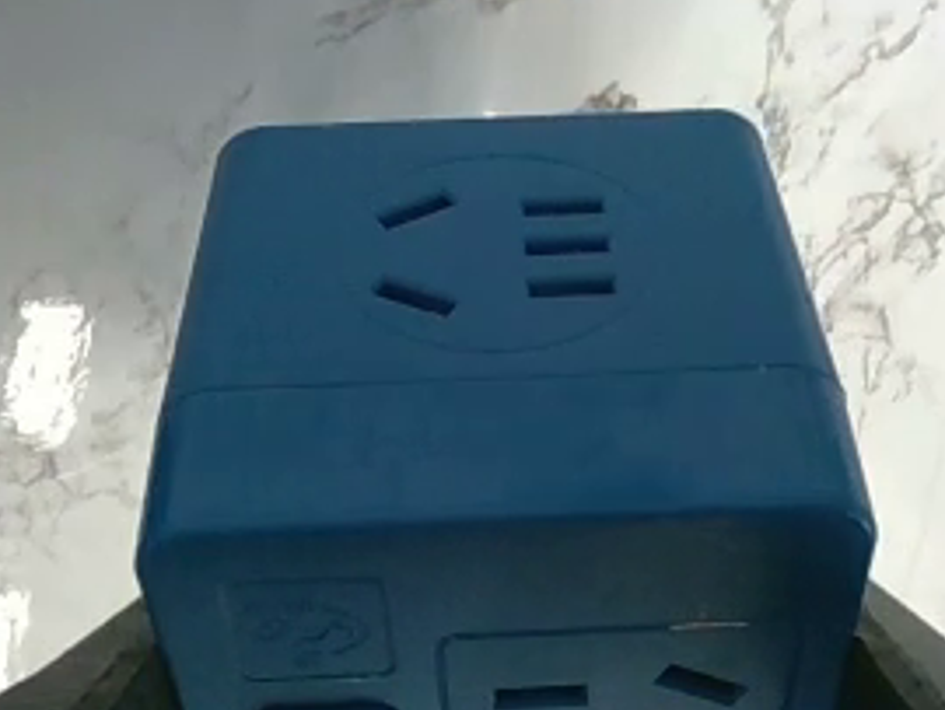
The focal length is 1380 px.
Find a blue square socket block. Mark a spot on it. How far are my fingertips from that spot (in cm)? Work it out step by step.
Where the fingertips would meet: at (515, 594), depth ≈ 14.9 cm
Blue square socket block: at (505, 540), depth ≈ 10.4 cm
Ahead = object depth - fingertip depth = 10.4 - 14.9 = -4.5 cm
Right of the fingertips ≈ 0.0 cm
Down from the fingertips ≈ -1.0 cm
Total distance = √(ahead² + right² + down²) = √((-4.5)² + 0.0² + (-1.0)²) = 4.6 cm
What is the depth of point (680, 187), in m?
0.13
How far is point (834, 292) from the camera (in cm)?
26.2
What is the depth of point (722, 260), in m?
0.12
